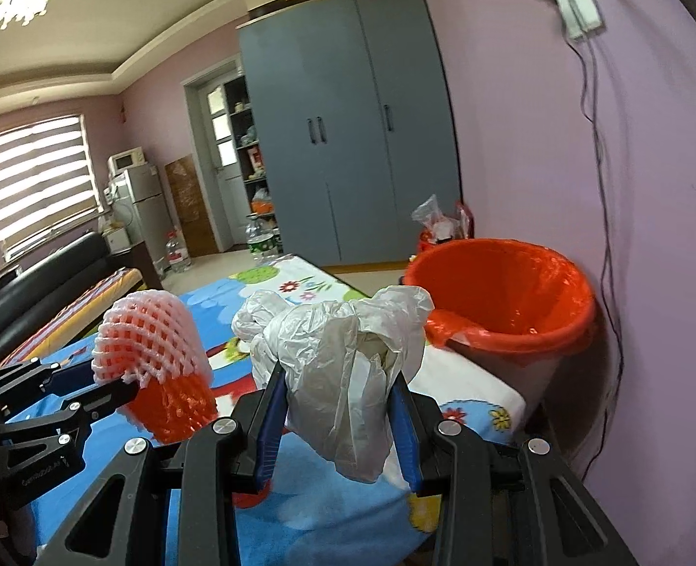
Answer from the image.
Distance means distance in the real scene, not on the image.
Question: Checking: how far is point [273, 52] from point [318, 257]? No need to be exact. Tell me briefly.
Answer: roughly 57 inches

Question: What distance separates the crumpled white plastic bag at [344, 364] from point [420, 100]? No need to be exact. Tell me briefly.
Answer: 70 inches

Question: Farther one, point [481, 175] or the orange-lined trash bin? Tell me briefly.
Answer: Looks like point [481, 175].

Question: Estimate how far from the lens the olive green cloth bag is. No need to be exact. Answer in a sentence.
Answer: This image doesn't seem to have an olive green cloth bag in it.

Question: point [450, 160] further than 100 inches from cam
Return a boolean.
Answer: False

